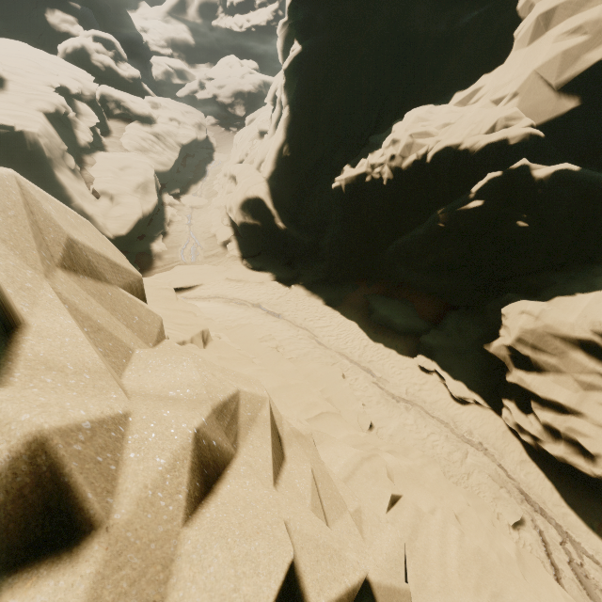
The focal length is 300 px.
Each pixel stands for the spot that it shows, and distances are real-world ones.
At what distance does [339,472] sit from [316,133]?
21.0 m

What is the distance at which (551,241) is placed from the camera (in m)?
12.5

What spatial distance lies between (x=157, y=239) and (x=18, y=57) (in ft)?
60.4

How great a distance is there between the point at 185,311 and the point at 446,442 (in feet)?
41.0

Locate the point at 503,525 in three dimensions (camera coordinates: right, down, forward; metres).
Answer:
(6.92, 7.66, 10.27)

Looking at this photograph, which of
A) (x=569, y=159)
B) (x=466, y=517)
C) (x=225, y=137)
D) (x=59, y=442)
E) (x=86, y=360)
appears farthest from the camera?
(x=225, y=137)

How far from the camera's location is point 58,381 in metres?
0.85

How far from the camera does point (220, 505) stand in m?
1.01

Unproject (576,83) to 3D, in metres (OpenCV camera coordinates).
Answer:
(10.27, -8.13, 11.23)

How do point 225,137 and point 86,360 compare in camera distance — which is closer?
point 86,360

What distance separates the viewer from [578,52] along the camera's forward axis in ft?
36.2

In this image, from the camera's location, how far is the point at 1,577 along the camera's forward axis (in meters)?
0.56

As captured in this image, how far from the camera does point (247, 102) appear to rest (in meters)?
49.7

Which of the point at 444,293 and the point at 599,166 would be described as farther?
the point at 444,293

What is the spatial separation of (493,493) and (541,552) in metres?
1.88

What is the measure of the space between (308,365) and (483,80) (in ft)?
51.6

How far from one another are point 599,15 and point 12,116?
1251 inches

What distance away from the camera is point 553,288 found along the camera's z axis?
12.3 meters

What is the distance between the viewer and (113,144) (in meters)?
29.7

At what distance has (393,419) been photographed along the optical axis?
43.9 ft

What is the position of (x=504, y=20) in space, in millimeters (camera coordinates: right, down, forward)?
(9276, -12790, 13711)

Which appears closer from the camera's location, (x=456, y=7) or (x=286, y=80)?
(x=456, y=7)

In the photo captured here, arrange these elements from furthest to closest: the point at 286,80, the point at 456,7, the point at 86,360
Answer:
the point at 286,80
the point at 456,7
the point at 86,360
